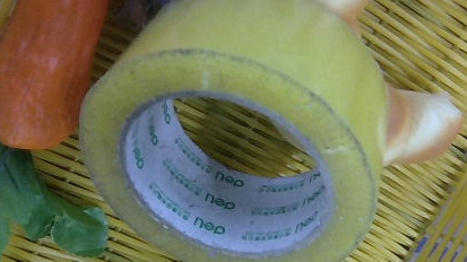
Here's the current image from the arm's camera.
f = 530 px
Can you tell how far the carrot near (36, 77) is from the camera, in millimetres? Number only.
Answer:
207
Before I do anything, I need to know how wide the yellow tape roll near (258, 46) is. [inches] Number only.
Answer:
4.1
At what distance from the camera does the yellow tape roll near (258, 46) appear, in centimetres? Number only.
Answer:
15.6
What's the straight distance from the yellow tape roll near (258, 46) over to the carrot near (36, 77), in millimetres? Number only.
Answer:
101
